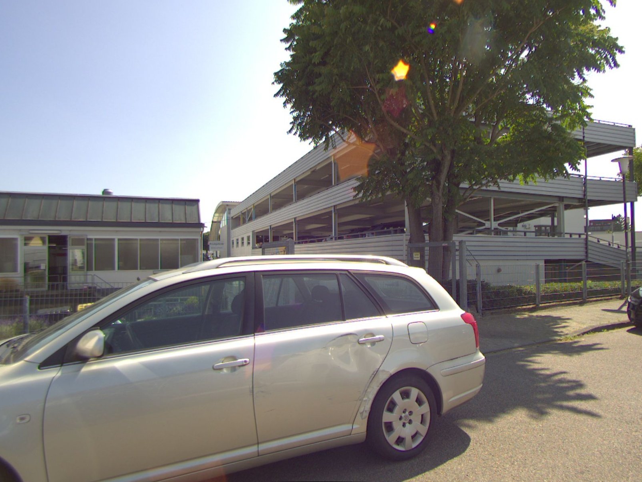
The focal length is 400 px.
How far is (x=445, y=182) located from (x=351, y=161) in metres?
16.4

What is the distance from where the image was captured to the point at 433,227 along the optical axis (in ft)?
38.2

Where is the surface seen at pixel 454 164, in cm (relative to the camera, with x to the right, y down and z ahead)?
(391, -216, 1154)

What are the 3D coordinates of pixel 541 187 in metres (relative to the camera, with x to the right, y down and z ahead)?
(11.14, -2.59, 19.91)

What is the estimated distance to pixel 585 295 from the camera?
11930 mm

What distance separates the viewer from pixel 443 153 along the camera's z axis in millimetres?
11131

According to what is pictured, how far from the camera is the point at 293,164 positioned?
3154 centimetres

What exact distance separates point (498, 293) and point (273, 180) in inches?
1134

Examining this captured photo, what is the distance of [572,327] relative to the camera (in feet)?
25.8

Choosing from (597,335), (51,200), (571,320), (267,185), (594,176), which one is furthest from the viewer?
(267,185)

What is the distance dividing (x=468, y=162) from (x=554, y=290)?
4.82 m

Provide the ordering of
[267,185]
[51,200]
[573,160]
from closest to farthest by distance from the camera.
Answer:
1. [573,160]
2. [51,200]
3. [267,185]

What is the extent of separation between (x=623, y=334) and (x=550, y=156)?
508cm

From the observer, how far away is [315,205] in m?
26.9

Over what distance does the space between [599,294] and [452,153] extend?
20.7 feet

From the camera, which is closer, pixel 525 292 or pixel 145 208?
pixel 525 292

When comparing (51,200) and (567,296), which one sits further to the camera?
(51,200)

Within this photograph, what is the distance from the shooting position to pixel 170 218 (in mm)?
26256

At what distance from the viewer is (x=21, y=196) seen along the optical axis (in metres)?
24.1

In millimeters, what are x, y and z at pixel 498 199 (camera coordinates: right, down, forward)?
(9617, -2166, 21382)

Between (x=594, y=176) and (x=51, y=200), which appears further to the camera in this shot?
(x=51, y=200)

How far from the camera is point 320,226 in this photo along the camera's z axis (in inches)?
1628

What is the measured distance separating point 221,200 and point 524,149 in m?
62.6
